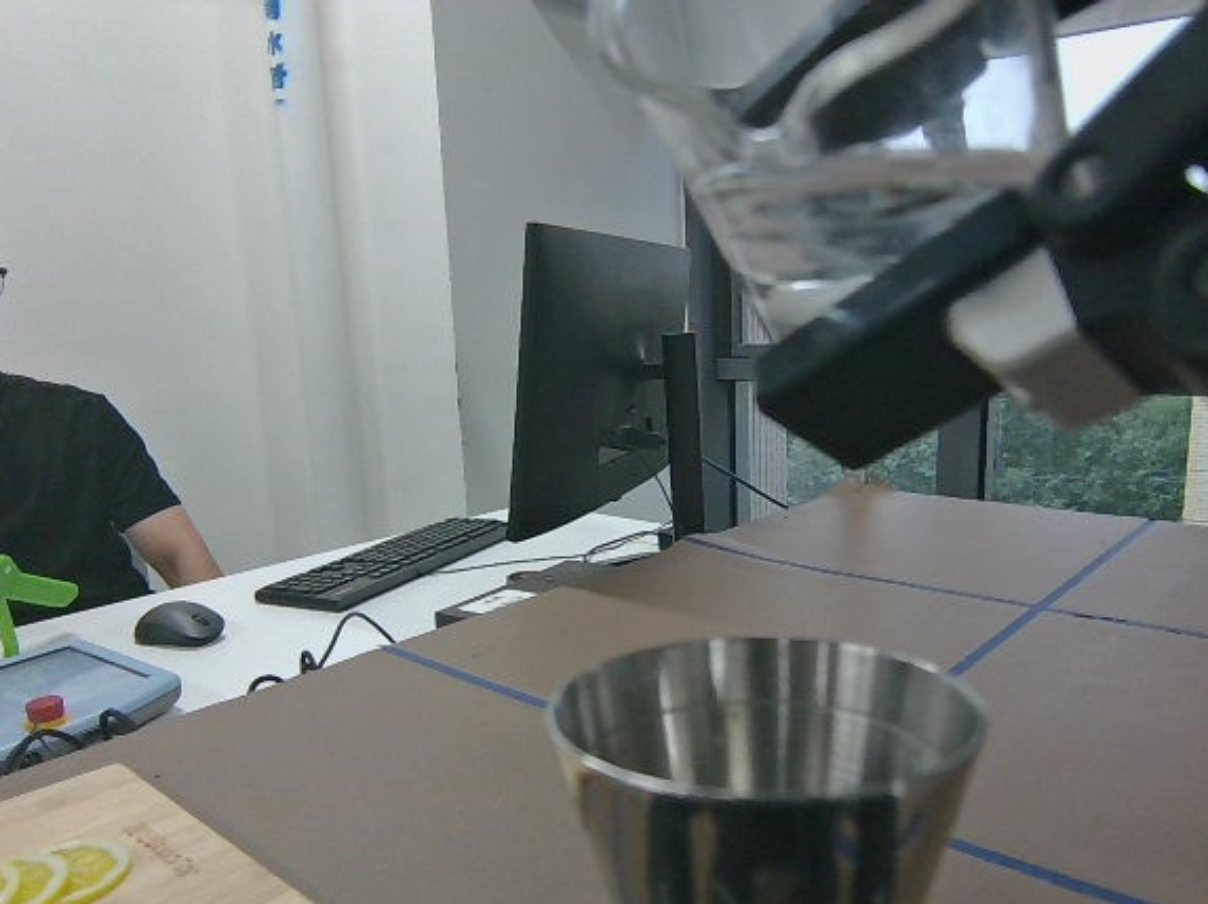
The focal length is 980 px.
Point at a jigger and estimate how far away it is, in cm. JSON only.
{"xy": [719, 728], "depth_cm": 27.7}
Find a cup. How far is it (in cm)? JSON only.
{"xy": [831, 127], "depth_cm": 10.4}
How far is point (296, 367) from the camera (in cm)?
266.6
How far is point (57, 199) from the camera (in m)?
2.299
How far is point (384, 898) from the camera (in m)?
0.466
